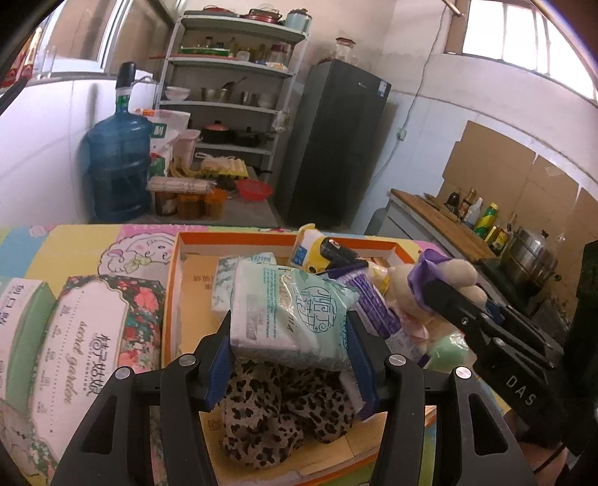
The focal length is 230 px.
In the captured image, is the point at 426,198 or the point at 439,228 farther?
the point at 426,198

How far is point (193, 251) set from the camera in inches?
8.85

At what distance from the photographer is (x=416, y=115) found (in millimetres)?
1423

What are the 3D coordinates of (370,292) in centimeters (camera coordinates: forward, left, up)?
(16.3, -5.6, -2.7)

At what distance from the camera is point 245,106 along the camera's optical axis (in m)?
1.489

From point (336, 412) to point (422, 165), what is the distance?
1.811 m

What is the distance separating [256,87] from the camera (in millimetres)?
1601

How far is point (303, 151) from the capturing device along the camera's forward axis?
5.429 feet

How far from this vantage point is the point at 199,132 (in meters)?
1.156

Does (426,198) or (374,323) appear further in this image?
(426,198)

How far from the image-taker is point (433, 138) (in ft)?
4.321

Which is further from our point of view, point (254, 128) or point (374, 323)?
point (254, 128)

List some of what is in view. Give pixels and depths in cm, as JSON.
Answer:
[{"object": "tissue pack", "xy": [288, 314], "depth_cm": 10.4}, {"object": "purple-striped packet", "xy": [374, 307], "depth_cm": 15.8}, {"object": "leopard-print cloth", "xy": [277, 411], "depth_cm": 10.6}, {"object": "orange box", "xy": [176, 299], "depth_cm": 17.3}]

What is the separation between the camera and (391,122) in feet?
5.490

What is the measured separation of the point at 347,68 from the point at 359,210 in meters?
1.335

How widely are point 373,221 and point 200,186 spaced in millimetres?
1165

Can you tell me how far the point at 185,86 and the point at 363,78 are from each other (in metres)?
1.435

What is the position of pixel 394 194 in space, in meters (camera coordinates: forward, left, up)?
(1.054, -0.501, 0.306)
